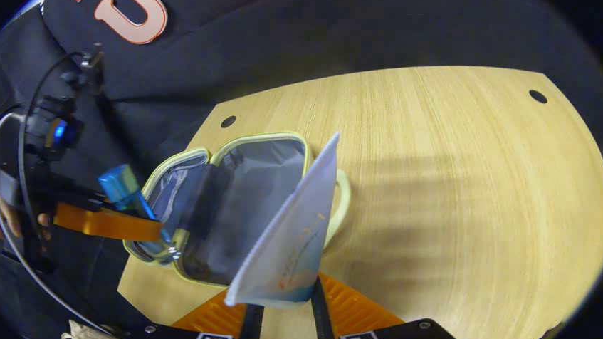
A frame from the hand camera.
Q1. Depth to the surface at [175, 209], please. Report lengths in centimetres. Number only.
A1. 42.9

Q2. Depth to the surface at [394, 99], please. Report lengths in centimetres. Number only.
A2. 46.9

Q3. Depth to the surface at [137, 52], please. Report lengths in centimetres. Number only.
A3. 46.3

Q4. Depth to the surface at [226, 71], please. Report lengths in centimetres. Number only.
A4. 59.6

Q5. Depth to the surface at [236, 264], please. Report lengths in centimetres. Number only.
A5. 34.6

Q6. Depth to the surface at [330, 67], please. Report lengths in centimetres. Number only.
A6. 56.9

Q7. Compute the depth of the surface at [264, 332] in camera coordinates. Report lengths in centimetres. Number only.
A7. 25.0

